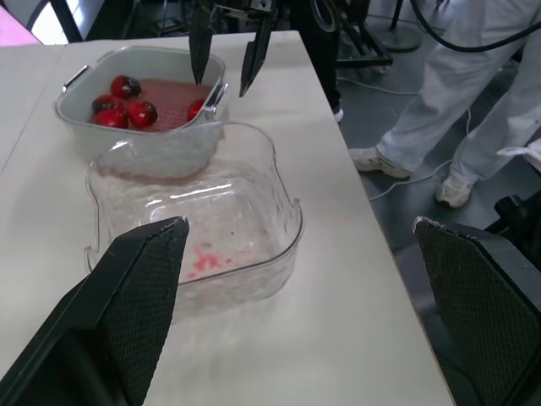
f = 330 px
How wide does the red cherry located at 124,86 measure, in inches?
1.2 in
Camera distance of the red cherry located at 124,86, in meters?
0.376 m
